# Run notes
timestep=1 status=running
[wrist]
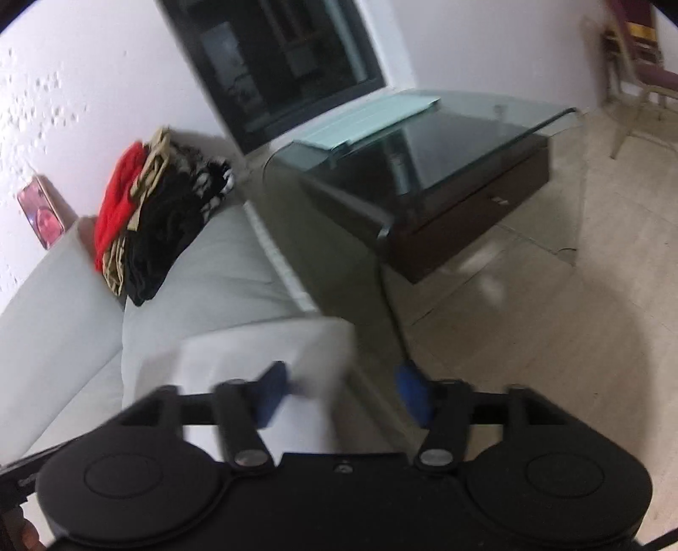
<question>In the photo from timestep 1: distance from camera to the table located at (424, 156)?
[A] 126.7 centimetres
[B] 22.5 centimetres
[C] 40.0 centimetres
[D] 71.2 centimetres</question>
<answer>C</answer>
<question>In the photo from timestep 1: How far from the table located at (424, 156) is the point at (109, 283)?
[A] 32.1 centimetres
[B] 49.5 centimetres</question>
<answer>B</answer>
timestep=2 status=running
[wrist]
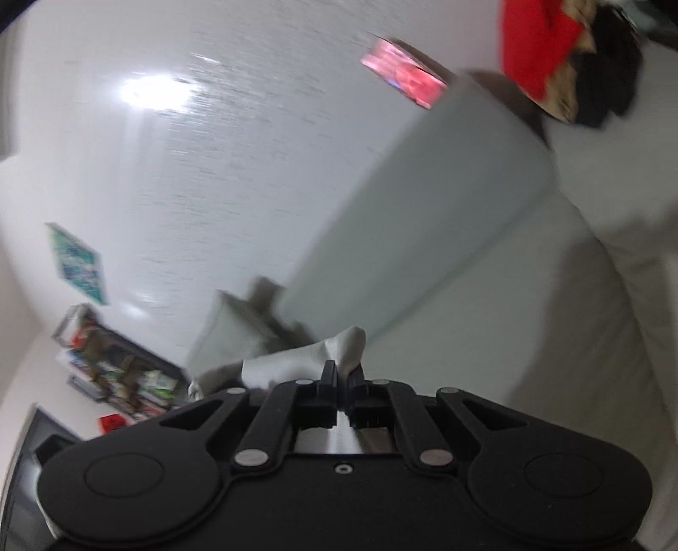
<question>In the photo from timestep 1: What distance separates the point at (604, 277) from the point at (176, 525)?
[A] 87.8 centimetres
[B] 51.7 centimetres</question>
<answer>A</answer>
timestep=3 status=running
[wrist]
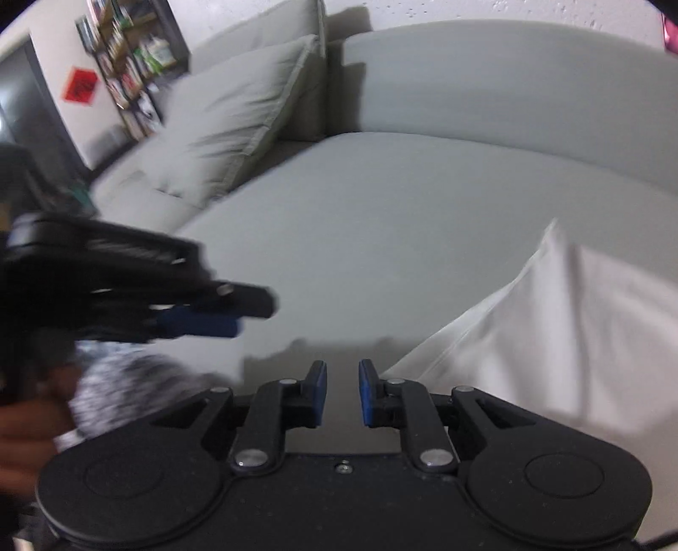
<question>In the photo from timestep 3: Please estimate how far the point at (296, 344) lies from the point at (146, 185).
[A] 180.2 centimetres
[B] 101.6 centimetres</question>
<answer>B</answer>
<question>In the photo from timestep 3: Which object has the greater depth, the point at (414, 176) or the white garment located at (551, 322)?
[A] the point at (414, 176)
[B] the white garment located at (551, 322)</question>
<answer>A</answer>
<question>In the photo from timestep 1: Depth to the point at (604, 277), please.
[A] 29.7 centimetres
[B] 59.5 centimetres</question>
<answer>B</answer>
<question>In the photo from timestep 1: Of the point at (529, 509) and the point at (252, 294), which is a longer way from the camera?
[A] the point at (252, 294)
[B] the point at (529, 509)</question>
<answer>A</answer>
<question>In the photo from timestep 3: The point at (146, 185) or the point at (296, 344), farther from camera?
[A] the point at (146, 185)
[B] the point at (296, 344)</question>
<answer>A</answer>
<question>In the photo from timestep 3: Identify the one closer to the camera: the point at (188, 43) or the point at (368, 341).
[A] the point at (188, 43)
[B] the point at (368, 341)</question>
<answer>B</answer>
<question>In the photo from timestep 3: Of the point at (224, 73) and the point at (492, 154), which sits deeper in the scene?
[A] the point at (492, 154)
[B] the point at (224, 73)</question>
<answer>B</answer>
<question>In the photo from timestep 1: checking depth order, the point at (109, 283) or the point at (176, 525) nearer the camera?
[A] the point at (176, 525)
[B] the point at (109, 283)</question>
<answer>A</answer>
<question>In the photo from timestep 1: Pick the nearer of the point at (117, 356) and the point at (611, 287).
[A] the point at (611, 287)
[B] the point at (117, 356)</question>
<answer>B</answer>
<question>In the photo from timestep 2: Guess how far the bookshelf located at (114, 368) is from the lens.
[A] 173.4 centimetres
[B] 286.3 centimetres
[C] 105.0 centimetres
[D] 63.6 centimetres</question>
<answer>A</answer>
